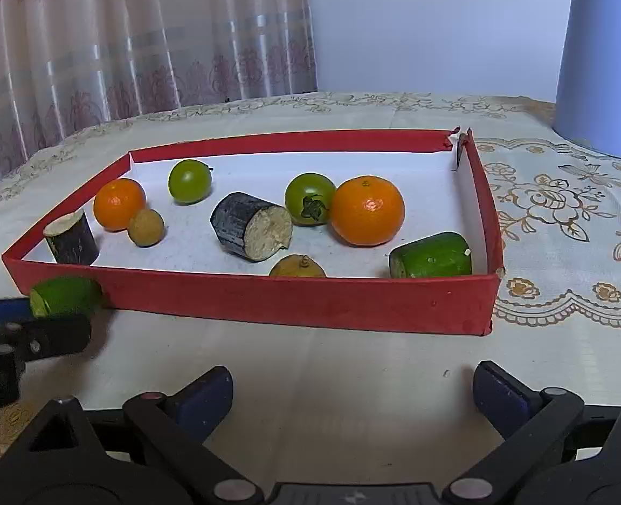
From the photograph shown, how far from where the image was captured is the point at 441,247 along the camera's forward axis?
0.169m

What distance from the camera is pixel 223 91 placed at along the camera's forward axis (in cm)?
110.7

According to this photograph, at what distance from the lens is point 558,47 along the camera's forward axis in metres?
0.762

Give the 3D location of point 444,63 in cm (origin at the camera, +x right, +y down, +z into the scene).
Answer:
(35.6, -52.7, 98.1)

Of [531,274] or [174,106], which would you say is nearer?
[531,274]

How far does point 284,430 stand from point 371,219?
12.2 centimetres

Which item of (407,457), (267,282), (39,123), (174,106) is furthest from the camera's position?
(174,106)

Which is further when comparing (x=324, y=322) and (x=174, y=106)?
(x=174, y=106)

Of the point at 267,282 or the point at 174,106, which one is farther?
the point at 174,106

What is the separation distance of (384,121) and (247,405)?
0.385 m

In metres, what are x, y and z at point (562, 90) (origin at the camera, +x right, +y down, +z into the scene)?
(0.288, -0.195, 0.377)

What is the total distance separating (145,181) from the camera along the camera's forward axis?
14.49 inches

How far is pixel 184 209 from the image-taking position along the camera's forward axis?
30.3 cm

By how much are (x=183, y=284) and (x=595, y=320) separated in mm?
200

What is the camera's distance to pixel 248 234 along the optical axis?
0.217 m

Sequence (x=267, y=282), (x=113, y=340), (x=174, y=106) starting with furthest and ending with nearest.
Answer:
(x=174, y=106) > (x=113, y=340) > (x=267, y=282)

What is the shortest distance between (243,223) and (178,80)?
92.0 centimetres

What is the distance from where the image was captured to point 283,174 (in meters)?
0.329

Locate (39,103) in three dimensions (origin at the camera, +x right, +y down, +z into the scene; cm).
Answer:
(-65.5, -35.9, 75.6)

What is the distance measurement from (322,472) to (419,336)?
0.076m

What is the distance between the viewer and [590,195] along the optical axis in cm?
25.9

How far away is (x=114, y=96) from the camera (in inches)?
34.58

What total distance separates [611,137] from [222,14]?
1070mm
